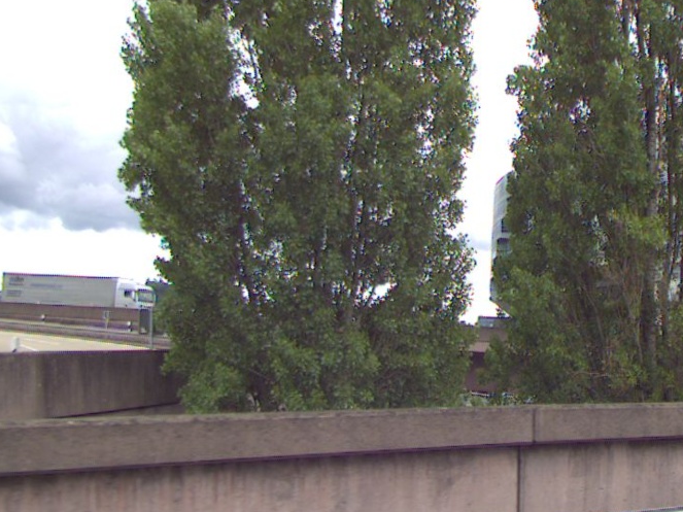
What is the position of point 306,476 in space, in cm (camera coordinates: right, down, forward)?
(-17, 103, 490)

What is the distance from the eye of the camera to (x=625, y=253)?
1965 cm

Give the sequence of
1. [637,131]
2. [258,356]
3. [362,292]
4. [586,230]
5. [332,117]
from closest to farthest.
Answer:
[332,117]
[258,356]
[362,292]
[586,230]
[637,131]

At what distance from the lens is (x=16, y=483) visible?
4195 mm

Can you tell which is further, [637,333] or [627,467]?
[637,333]

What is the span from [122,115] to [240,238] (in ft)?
8.25

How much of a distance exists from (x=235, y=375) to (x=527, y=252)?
8194mm

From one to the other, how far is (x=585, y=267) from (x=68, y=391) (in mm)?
10239

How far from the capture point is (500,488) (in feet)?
18.1

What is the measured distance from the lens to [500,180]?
23.1 m

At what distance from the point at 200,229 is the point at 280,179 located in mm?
1485

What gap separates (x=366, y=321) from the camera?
18.5 metres

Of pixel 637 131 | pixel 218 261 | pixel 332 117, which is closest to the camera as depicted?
pixel 332 117

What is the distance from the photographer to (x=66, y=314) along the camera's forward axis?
7064 cm

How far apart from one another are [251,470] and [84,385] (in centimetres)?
1145

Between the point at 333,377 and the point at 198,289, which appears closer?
the point at 333,377

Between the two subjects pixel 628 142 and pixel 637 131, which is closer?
pixel 628 142

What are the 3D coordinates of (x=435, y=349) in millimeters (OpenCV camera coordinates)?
(1593, 1529, 17039)

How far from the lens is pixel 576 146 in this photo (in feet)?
66.1

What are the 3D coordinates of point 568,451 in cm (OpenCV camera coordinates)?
(133, 110, 579)

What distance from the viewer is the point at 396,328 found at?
1610 cm

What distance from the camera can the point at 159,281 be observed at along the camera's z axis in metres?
15.9

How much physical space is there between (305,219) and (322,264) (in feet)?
2.19
